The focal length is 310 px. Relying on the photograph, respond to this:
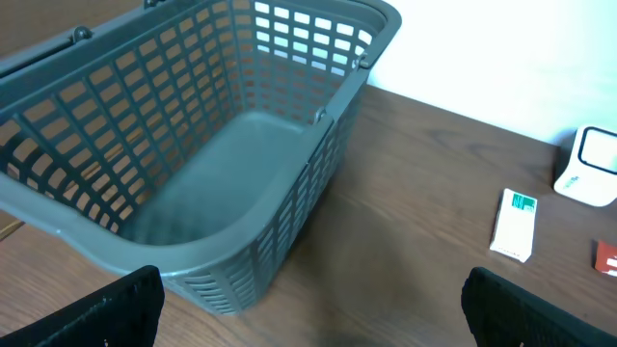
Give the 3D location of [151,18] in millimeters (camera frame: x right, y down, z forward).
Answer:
(-205, -200, 400)

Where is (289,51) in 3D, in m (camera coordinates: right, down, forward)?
(-0.036, -0.208, 0.532)

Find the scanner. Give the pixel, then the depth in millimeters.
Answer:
(589, 166), 523 millimeters

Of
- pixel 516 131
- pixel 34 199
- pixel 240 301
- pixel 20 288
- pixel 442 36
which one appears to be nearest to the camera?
pixel 34 199

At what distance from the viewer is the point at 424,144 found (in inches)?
25.31

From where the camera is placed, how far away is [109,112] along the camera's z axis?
1.273 feet

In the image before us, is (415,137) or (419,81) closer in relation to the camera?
(415,137)

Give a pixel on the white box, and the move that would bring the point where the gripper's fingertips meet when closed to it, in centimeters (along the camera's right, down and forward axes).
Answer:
(514,225), offset (32.5, 4.8, 39.9)

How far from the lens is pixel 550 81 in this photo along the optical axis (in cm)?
58.8

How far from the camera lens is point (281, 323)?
0.41 m

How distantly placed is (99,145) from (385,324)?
0.44 metres

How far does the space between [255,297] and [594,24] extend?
0.67 meters

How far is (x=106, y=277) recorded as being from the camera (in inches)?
17.58

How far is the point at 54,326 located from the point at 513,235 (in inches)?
22.13

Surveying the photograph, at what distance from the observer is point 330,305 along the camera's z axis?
1.419ft

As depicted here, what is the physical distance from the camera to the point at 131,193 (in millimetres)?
469

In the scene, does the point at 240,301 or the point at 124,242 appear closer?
the point at 124,242

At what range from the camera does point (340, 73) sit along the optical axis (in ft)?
1.71

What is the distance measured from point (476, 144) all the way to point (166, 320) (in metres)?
0.64
